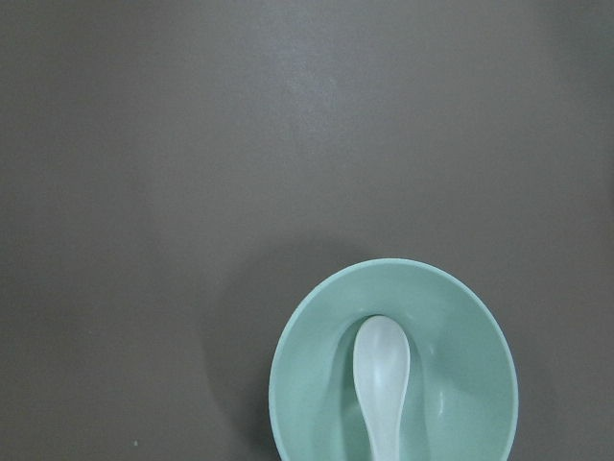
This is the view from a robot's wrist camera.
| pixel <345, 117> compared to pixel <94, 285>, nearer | Pixel <94, 285> |
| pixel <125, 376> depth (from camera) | 250 millimeters |
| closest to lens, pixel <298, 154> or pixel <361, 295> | Pixel <361, 295> |
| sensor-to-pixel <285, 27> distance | 324 millimeters |
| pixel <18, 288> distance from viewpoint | 249 millimeters |
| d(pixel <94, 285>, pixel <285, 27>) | 219 millimeters |
